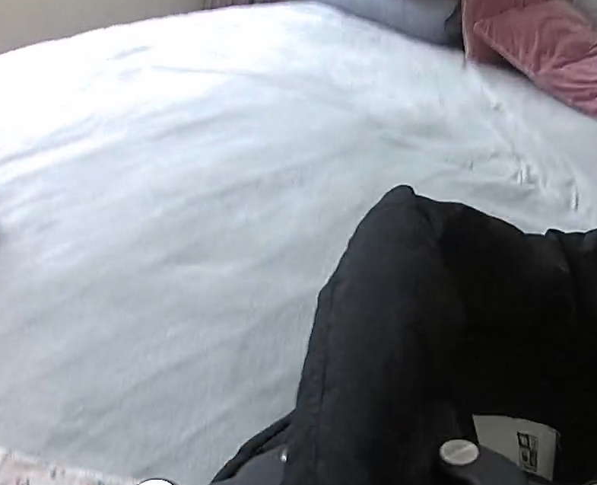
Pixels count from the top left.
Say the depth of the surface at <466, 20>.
Close to 1.095 m.

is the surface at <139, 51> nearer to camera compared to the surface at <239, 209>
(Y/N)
N

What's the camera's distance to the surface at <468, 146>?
About 0.707 m.

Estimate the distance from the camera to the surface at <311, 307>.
Approximately 0.415 m.

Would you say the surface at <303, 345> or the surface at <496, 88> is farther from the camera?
It's the surface at <496, 88>.

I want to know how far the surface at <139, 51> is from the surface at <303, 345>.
~0.787 m

